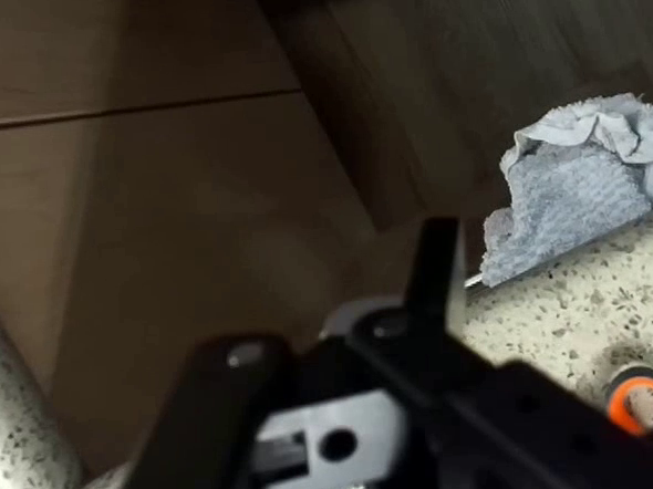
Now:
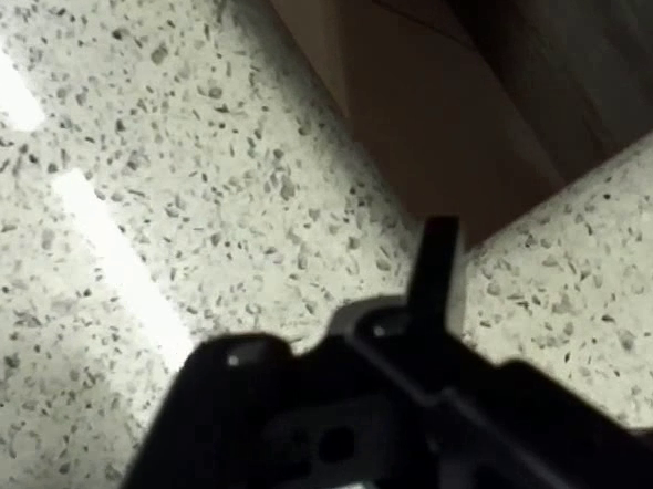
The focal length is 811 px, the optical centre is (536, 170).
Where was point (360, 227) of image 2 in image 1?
[13, 463]
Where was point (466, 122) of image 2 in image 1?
[235, 216]
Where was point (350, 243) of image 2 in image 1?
[4, 474]
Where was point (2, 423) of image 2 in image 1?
out of view
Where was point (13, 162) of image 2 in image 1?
out of view
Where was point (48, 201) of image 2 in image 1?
out of view
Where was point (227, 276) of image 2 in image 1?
out of view
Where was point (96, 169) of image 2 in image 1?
out of view
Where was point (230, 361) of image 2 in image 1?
on the gripper
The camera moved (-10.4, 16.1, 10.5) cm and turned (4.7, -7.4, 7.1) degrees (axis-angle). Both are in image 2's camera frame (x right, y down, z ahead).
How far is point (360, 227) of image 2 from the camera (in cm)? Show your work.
In image 1: (13, 463)
Lens distortion: small
Without the rotation = (13, 463) rotated by (-4.7, 7.4, -7.1) degrees = (177, 572)
Shift in y = 572 − 227 = 345 px
Pixels from centre = 572 − 170 = 402 px
Depth = (focal length × move down − pixels from centre × move ahead) / shift = (811 × 16.1 − 402 × 10.5) / 345 = (13057.1 − 4221) / 345 = 8836.1 / 345 = 25.6 cm
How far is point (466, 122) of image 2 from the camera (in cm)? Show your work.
In image 1: (235, 216)
Lens distortion: small
Without the rotation = (235, 216) rotated by (-4.7, 7.4, -7.1) degrees = (359, 310)
Shift in y = 310 − 122 = 188 px
Pixels from centre = 310 − 170 = 140 px
Depth = (focal length × move down − pixels from centre × move ahead) / shift = (811 × 16.1 − 140 × 10.5) / 188 = (13057.1 − 1470) / 188 = 11587.1 / 188 = 61.6 cm
